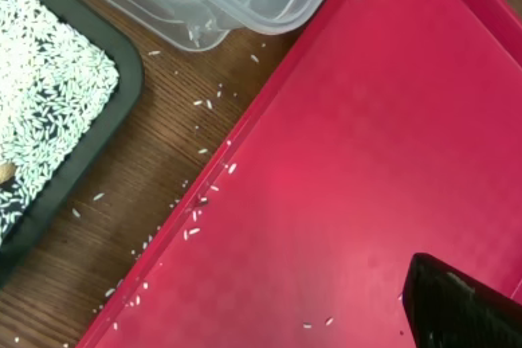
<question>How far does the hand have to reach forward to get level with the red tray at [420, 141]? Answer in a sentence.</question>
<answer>Counting only the direction the gripper points, the red tray at [420, 141] is ahead of the jaw tips by 207 millimetres.</answer>
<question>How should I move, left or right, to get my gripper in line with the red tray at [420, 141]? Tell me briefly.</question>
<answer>The red tray at [420, 141] lies to the gripper's right.</answer>
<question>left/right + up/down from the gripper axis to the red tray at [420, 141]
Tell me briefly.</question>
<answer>It's 163 millimetres to the right and 79 millimetres down.</answer>
